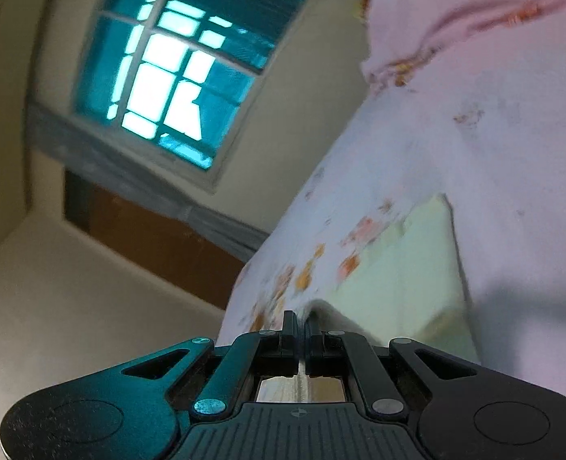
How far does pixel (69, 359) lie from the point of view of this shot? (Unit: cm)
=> 190.9 centimeters.
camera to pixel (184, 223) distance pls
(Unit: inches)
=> 90.0 inches.
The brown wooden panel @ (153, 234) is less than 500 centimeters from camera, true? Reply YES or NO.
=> YES.
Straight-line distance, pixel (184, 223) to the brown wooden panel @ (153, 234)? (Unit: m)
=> 0.385 meters.
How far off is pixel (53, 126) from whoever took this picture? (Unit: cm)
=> 184.9 centimeters.
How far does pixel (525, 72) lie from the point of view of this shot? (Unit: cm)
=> 25.1 centimeters.
